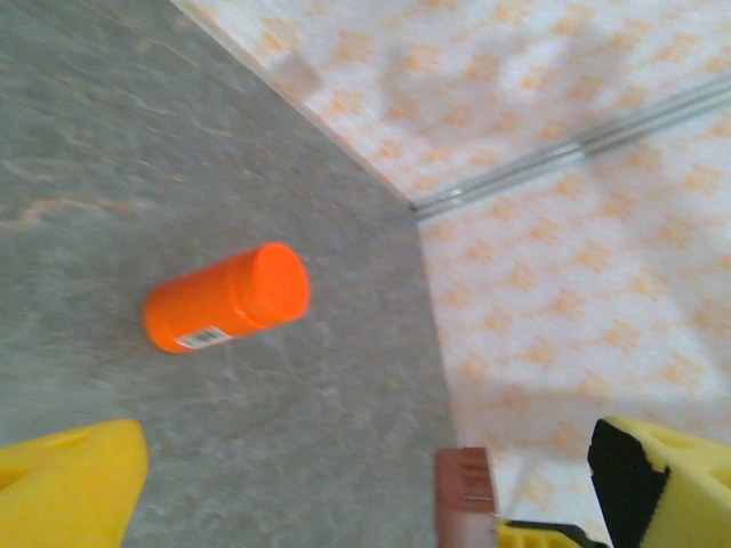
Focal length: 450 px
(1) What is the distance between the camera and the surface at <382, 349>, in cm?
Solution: ~60.7 centimeters
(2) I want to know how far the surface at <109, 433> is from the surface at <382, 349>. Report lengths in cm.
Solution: ~53.5 centimeters
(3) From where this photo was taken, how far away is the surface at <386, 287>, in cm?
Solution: ~67.8 centimeters
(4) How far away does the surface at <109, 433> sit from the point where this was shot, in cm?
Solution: ~8.2 centimeters
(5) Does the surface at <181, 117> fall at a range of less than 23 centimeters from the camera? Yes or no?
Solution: no
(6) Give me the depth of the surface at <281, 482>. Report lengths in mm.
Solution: ~379 millimeters
